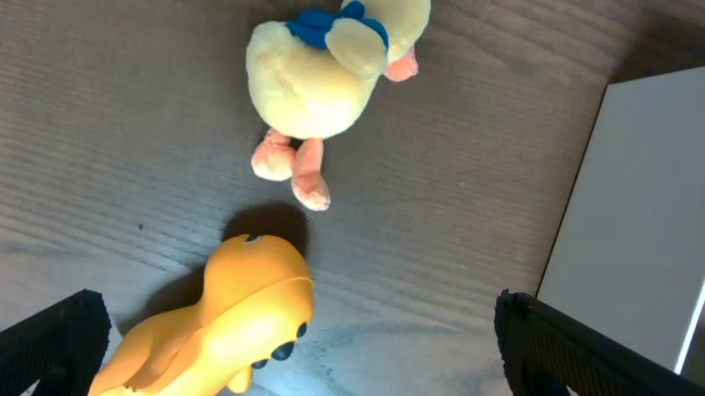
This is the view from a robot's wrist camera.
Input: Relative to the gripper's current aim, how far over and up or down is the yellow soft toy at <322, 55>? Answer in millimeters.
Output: Right by 12 millimeters, up by 31 millimeters.
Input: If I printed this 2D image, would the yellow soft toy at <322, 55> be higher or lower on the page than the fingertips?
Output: Higher.
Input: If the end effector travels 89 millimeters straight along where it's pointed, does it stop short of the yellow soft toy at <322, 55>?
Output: Yes.
